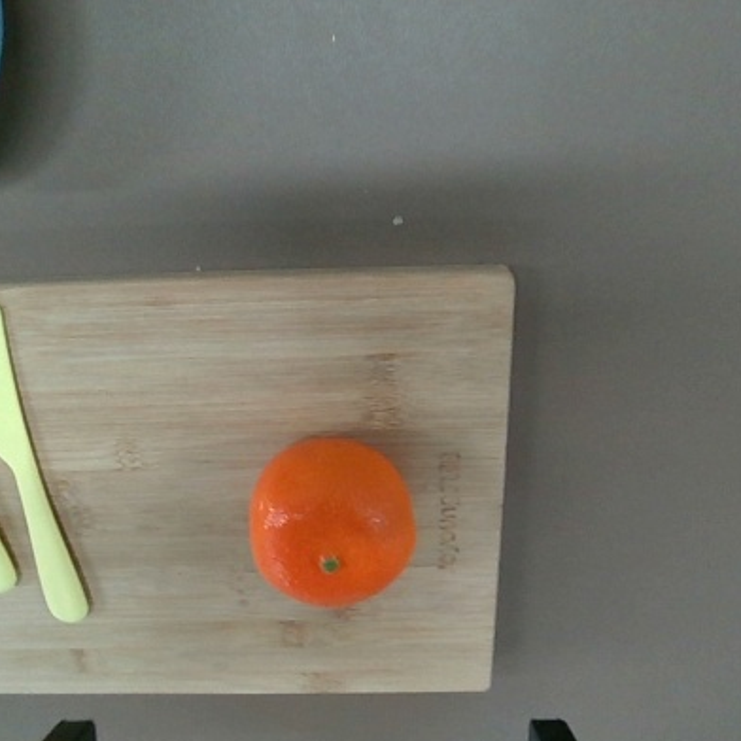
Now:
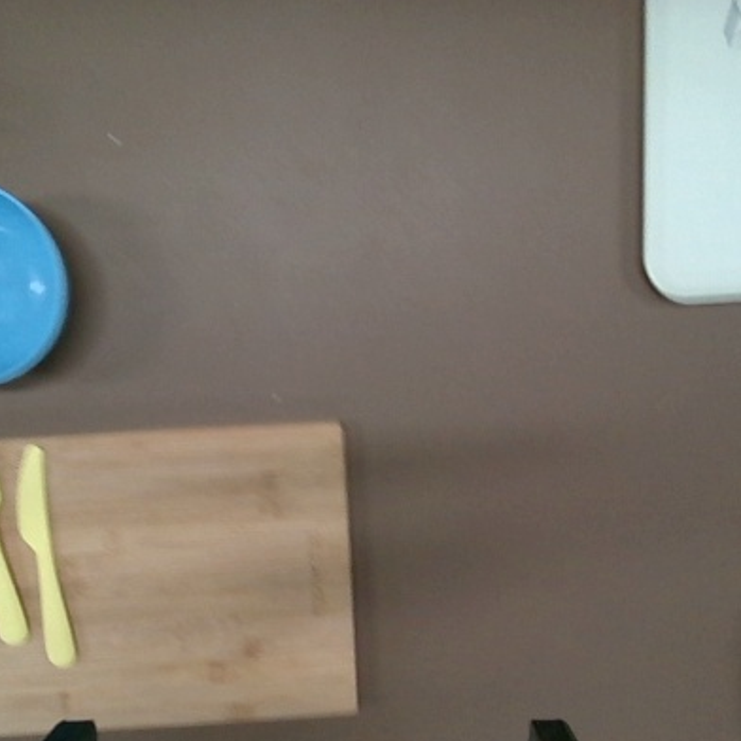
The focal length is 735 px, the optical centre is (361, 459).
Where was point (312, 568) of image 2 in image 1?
[441, 502]
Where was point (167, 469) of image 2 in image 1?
[209, 344]
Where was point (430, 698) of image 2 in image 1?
[592, 670]
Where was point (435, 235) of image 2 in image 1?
out of view
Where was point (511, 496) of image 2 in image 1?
out of view
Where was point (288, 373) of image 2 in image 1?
[422, 174]
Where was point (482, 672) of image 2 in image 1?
[675, 642]
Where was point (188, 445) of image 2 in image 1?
[244, 304]
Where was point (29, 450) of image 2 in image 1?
out of view
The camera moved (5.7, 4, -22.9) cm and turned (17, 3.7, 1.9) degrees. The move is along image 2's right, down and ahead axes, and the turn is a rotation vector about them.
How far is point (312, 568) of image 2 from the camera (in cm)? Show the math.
Same point in image 1: (441, 502)
Lens distortion: small
Without the rotation = (441, 502) rotated by (-17, -3.7, -1.9) degrees = (402, 729)
Parallax in y = 729 - 568 = 161 px
Pixels from centre = 729 - 459 = 270 px
Depth = (focal length * move down - pixels from centre * move ahead) / parallax = (735 * 4 - 270 * (-22.9)) / 161 = (2940 - (-6183)) / 161 = 9123 / 161 = 56.7 cm
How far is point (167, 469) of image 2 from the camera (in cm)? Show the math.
Same point in image 1: (209, 344)
Lens distortion: small
Without the rotation = (209, 344) rotated by (-17, -3.7, -1.9) degrees = (158, 570)
Parallax in y = 570 - 469 = 101 px
Pixels from centre = 570 - 459 = 111 px
Depth = (focal length * move down - pixels from centre * move ahead) / parallax = (735 * 4 - 111 * (-22.9)) / 101 = (2940 - (-2541.9)) / 101 = 5481.9 / 101 = 54.3 cm
